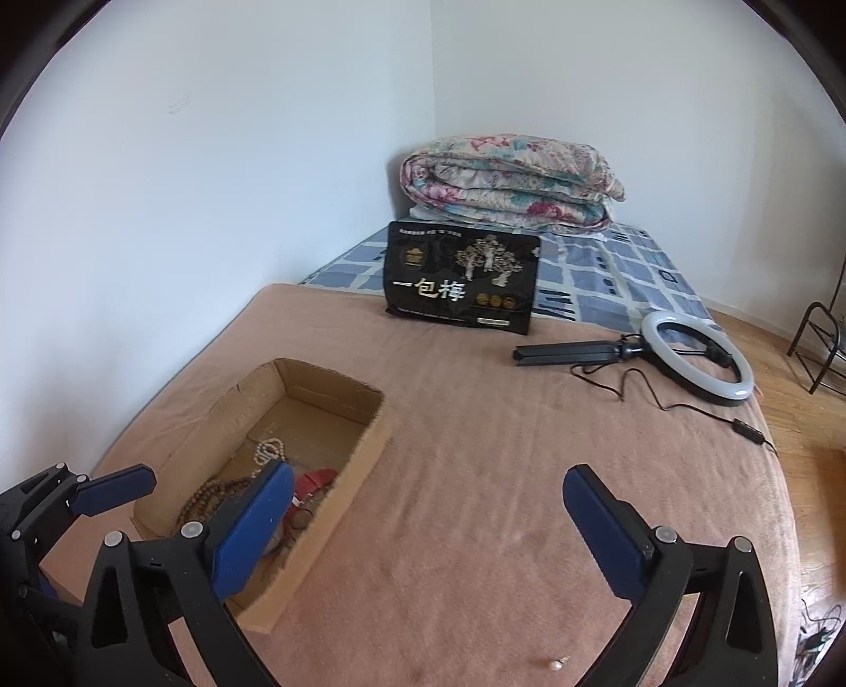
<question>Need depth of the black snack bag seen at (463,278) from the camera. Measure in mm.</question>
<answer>477 mm</answer>
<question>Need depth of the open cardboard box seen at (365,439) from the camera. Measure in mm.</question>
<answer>273 mm</answer>
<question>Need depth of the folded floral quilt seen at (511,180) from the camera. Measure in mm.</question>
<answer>902 mm</answer>
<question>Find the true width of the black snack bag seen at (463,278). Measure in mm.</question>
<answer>151 mm</answer>
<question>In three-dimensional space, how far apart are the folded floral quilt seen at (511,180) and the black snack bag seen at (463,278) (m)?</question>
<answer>0.670 m</answer>
